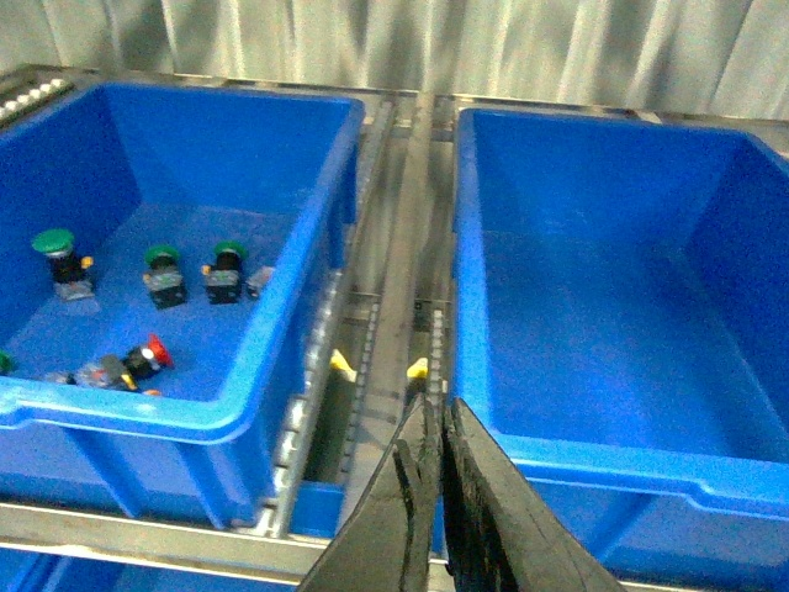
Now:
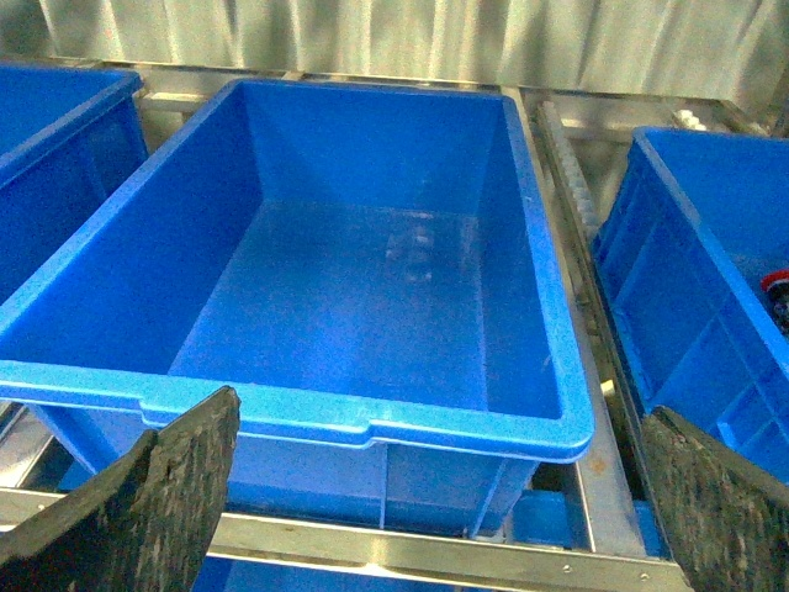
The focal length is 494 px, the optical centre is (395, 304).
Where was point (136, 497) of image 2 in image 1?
on the gripper
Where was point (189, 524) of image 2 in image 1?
on the gripper
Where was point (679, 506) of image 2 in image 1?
on the gripper
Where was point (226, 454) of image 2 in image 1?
on the gripper
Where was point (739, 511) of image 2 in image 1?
on the gripper
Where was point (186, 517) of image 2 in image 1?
on the gripper
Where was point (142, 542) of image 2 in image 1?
on the gripper
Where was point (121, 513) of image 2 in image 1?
on the gripper
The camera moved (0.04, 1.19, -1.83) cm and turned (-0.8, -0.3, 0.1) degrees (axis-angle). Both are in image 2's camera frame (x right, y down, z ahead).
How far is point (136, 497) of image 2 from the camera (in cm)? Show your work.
Match in image 1: it moves with the camera, so can't triangulate
Depth: about 7.0 cm
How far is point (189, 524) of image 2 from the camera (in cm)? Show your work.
Match in image 1: it moves with the camera, so can't triangulate
Depth: about 8.2 cm
